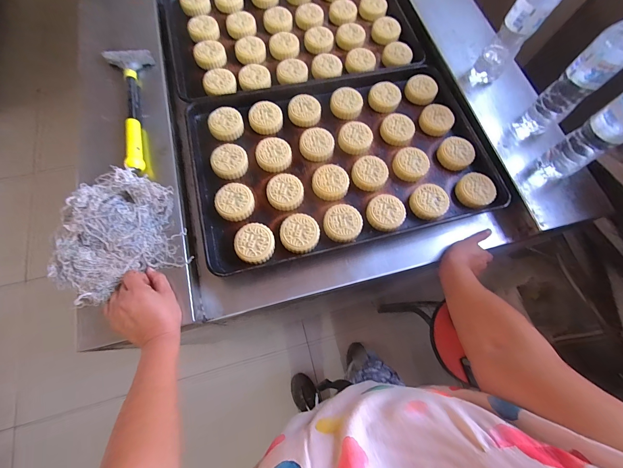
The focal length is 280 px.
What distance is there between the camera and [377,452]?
0.252 m

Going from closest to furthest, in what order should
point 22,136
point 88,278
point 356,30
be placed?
point 88,278
point 356,30
point 22,136

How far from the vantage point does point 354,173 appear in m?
0.576

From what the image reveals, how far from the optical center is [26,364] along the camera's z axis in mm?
1180

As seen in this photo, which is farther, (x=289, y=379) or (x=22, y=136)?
(x=22, y=136)

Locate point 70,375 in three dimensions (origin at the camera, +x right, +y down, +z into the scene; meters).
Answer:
(-1.103, 0.648, 1.294)

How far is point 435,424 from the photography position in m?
0.254

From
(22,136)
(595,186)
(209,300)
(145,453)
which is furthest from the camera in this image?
(22,136)

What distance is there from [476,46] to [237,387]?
1.376 meters

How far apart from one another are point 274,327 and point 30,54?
2259mm

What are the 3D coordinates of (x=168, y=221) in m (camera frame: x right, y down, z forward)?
(-0.254, -0.022, 0.504)

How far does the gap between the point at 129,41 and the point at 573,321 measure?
1465 mm

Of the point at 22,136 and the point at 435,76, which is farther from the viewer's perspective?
the point at 22,136

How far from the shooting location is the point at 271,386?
121.0 centimetres

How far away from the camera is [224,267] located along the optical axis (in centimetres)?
50.9

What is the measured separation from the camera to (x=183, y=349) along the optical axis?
1.074m

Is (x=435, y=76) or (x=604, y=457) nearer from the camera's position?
(x=604, y=457)

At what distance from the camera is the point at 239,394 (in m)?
1.159

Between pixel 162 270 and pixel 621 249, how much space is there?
1.000 metres

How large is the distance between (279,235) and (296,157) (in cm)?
19.1

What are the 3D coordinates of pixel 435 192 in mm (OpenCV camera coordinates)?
(244, -80, 553)

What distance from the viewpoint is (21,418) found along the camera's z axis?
3.695ft

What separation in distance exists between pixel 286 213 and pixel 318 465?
393mm
